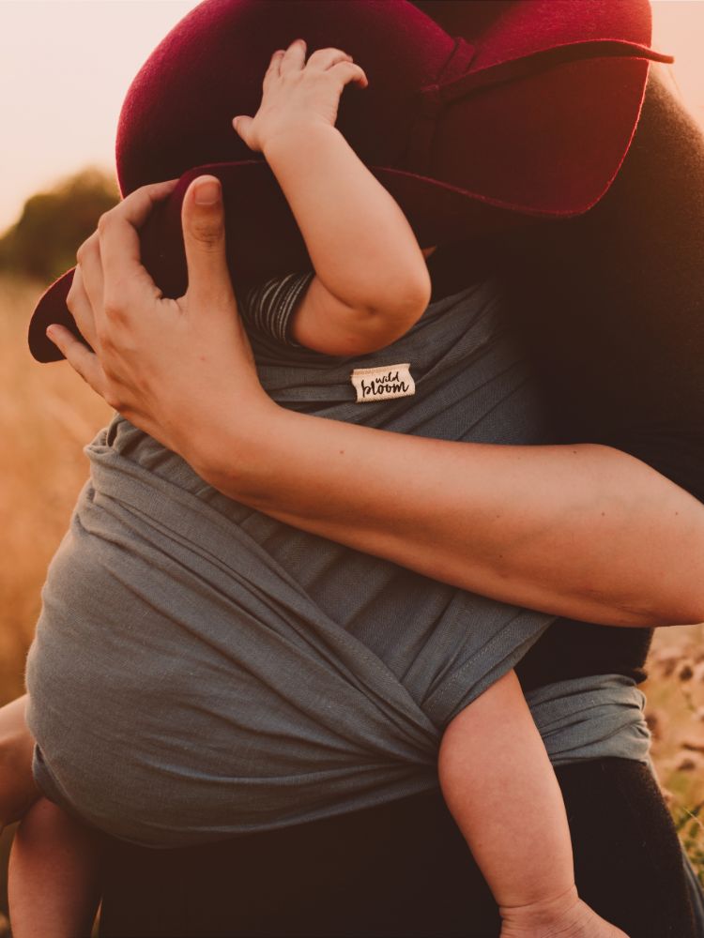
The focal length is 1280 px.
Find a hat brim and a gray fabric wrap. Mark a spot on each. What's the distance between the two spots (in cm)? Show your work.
Hat brim: at (422, 199), depth ≈ 75.2 cm
Gray fabric wrap: at (285, 624), depth ≈ 79.4 cm
Offset in the image plane ≈ 26.7 cm
Depth offset = 79.4 - 75.2 = 4.2 cm
Straight-line distance = sqrt(offset in the image plane^2 + depth offset^2) = sqrt(26.7^2 + 4.2^2) = 27.0 cm
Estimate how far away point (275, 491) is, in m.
0.774
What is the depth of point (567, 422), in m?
0.855
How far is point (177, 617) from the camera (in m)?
0.788
